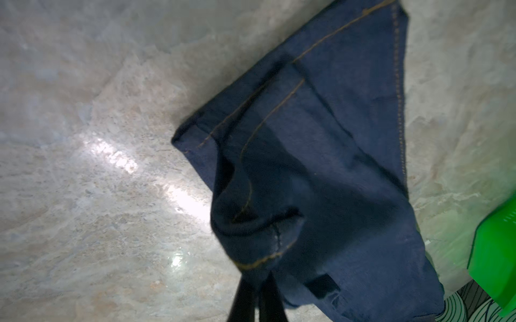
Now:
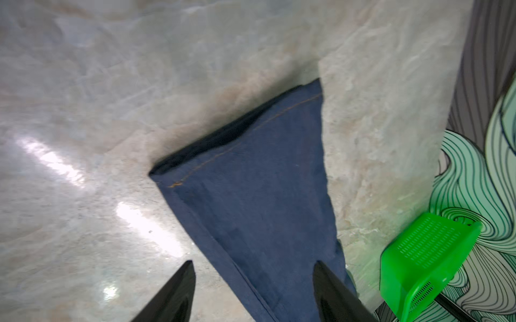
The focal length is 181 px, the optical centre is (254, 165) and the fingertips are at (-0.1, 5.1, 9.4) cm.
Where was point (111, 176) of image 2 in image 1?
[110, 137]
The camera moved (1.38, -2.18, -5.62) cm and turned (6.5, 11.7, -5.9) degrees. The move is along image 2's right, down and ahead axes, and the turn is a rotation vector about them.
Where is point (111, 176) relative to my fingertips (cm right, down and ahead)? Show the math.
In image 1: (110, 137)
Lens distortion: small
Corrected for the turn = (110, 137) rotated by (-6.5, -11.7, 5.9) degrees = (44, 134)
Parallax in x = 44 - 111 = -67 px
Pixels from centre = 44 - 254 = -210 px
Depth = (focal length * move right - pixels from centre * move ahead) / parallax = (181 * 1.38 - (-210) * (-5.62)) / (-67) = (249.78 - 1180.2) / (-67) = -930.42 / (-67) = 13.9 cm
Right of the camera = (x - centre x) * depth / focal length = (111 - 254) * 13.9 / 181 = -11.0 cm
Down from the camera = (y - centre y) * depth / focal length = (176 - 165) * 13.9 / 181 = 0.8 cm
From the fingertips = (right, down, depth) - fingertips = (-11.0, 0.8, 13.9) - (-0.1, 5.1, 9.4) = (-10.9, -4.3, 4.5) cm
Between the fingers? no
